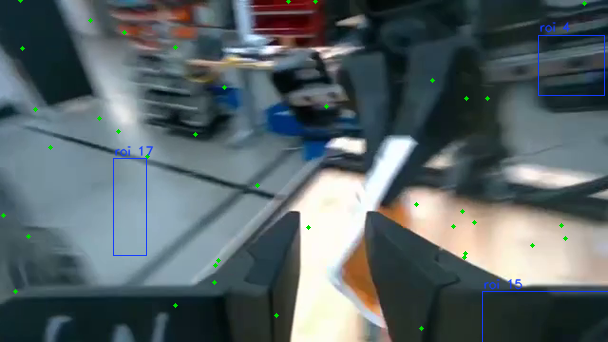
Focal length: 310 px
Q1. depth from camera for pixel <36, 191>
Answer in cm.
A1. 249 cm

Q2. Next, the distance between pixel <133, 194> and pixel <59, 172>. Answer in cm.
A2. 99 cm

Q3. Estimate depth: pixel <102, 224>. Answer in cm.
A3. 207 cm

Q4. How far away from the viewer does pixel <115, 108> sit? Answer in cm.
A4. 417 cm

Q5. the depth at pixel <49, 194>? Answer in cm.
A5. 245 cm

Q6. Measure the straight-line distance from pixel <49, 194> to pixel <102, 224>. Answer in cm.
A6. 80 cm

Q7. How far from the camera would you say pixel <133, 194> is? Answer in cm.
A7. 237 cm

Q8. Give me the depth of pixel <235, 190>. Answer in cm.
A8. 231 cm

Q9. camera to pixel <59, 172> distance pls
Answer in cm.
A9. 275 cm

